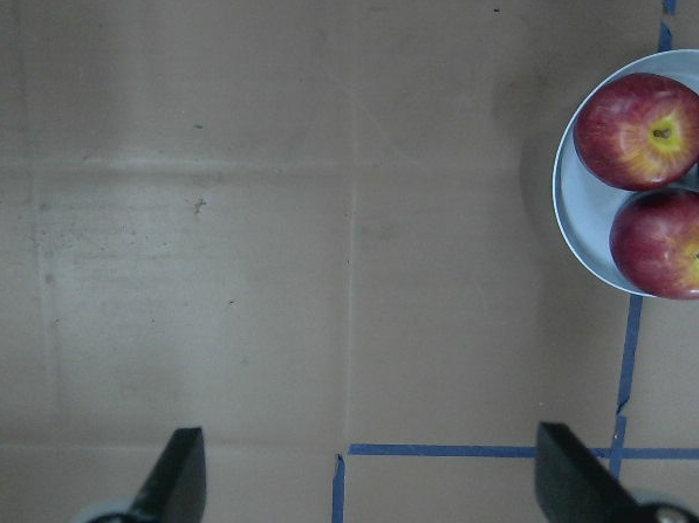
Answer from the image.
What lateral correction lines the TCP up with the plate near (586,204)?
7.1 inches right.
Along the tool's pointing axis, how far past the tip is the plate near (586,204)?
10.1 inches.
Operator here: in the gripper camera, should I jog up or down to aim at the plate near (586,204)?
Up.
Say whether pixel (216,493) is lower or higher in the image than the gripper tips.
Lower.
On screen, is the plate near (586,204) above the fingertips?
Yes.
